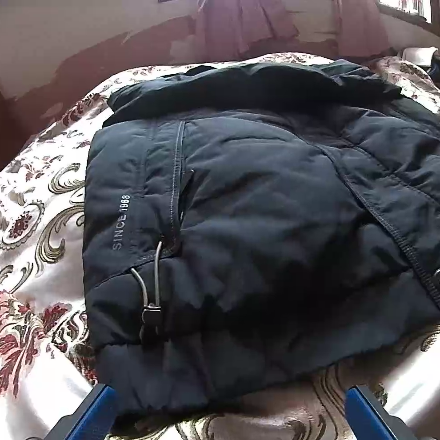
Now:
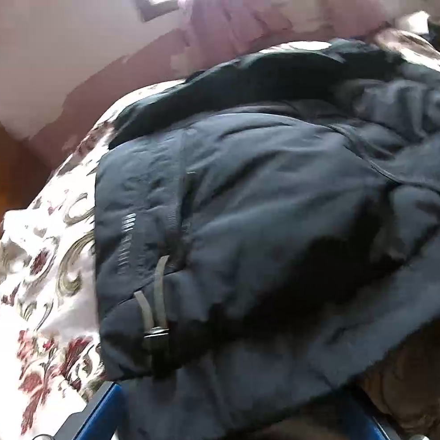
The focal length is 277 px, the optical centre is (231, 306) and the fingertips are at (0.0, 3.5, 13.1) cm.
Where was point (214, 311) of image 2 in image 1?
[207, 301]
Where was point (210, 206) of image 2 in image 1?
[207, 206]
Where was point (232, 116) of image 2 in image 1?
[233, 121]
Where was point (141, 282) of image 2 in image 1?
[136, 261]
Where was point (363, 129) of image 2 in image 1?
[348, 153]
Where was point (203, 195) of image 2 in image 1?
[200, 194]
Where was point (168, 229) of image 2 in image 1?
[164, 218]
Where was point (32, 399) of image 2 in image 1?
[6, 361]
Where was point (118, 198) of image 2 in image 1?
[115, 177]
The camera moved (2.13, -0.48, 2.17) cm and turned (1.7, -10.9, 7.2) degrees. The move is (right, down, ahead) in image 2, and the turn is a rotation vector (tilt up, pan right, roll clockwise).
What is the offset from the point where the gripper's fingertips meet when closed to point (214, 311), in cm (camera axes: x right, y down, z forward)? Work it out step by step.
Match in image 1: (207, 301)
Lens distortion: small
With the camera's turn undone = (207, 301) rotated by (-1.7, 10.9, -7.2) degrees = (260, 309)
Shift in x = 260 − 214 = 46 px
Pixels from centre = 260 − 231 = 29 px
Depth = (focal length × move right − pixels from centre × move ahead) / shift = (277 × 2.13 − 29 × 2.17) / 46 = (590.01 − 62.93) / 46 = 527.08 / 46 = 11.5 cm
Right of the camera = (x − centre x) × depth / focal length = (214 − 231) × 11.5 / 277 = -0.7 cm
Down from the camera = (y − centre y) × depth / focal length = (311 − 306) × 11.5 / 277 = 0.2 cm
From the fingertips = (right, down, depth) − fingertips = (-0.7, 0.2, 11.5) − (0.0, 3.5, 13.1) = (-0.7, -3.3, -1.6) cm
Between the fingers? no
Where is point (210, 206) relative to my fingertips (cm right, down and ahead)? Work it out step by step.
Match in image 1: (207, 206)
Lens distortion: small
With the camera's turn undone = (207, 206) rotated by (-1.7, 10.9, -7.2) degrees = (248, 216)
Shift in x = 248 − 210 = 38 px
Pixels from centre = 248 − 231 = 17 px
Depth = (focal length × move right − pixels from centre × move ahead) / shift = (277 × 2.13 − 17 × 2.17) / 38 = (590.01 − 36.89) / 38 = 553.12 / 38 = 14.6 cm
Right of the camera ≈ -1.1 cm
Down from the camera ≈ -5.6 cm
From the fingertips = (right, down, depth) − fingertips = (-1.1, -5.6, 14.6) − (0.0, 3.5, 13.1) = (-1.1, -9.1, 1.5) cm
Between the fingers? no
